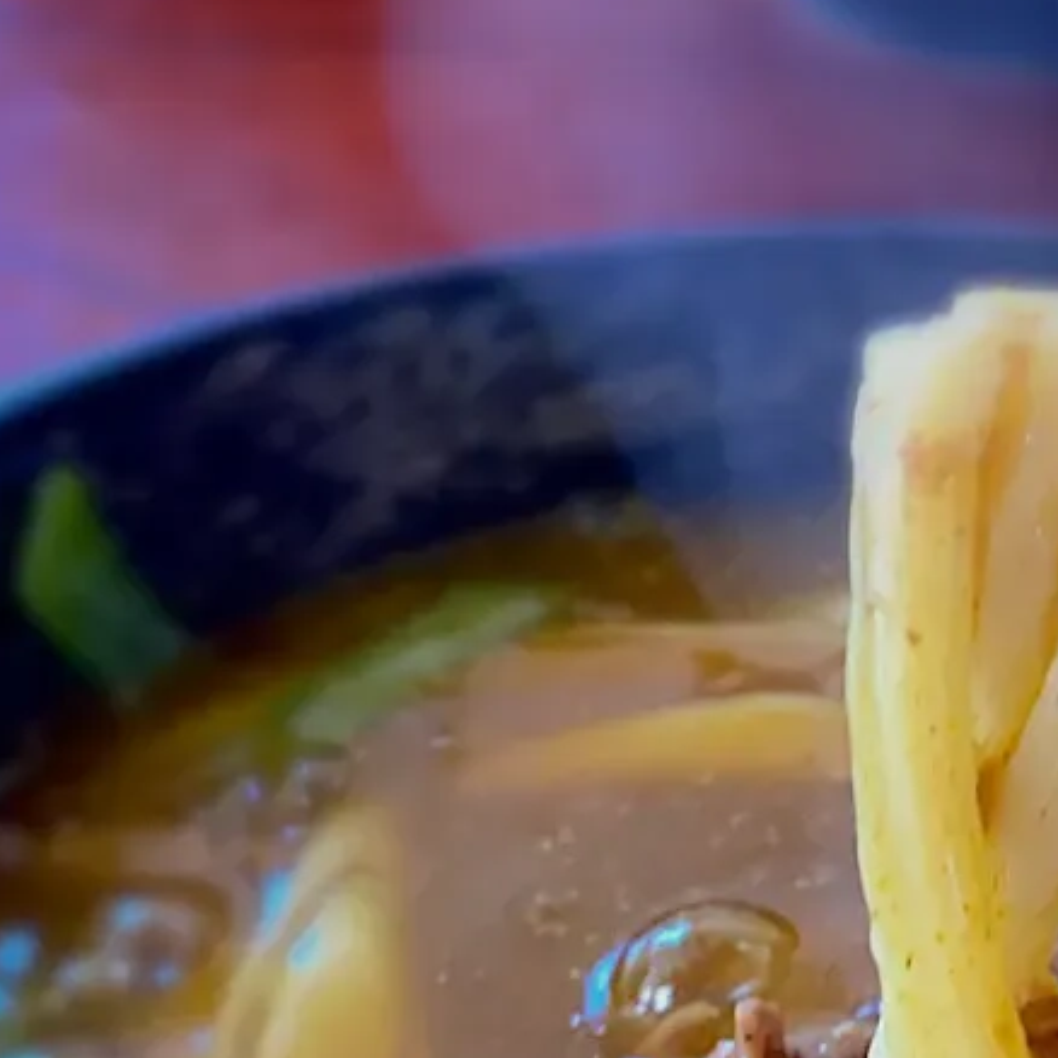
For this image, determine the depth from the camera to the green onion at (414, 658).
I'd say 423 mm.

